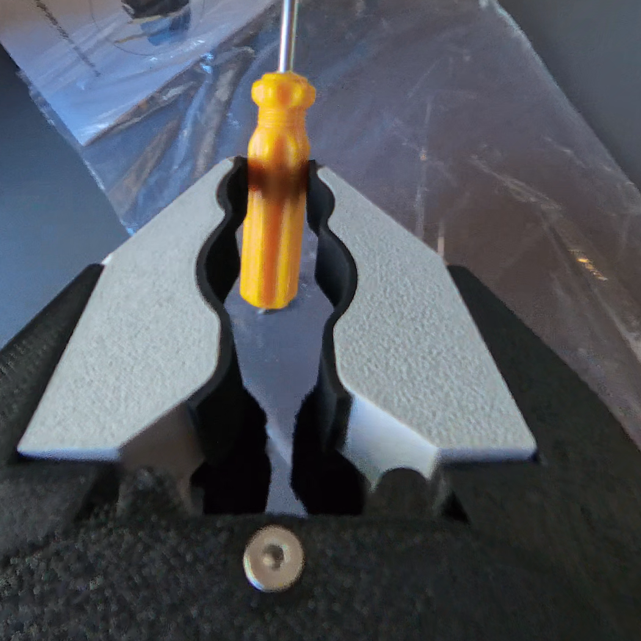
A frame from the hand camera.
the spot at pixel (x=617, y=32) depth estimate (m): 0.19
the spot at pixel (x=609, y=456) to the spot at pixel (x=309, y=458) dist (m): 0.14
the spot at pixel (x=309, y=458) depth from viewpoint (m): 0.20
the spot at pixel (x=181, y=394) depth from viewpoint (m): 0.07
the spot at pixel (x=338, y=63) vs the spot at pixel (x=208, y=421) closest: spot at pixel (x=208, y=421)
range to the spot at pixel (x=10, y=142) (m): 0.18
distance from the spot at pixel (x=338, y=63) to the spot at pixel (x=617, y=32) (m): 0.12
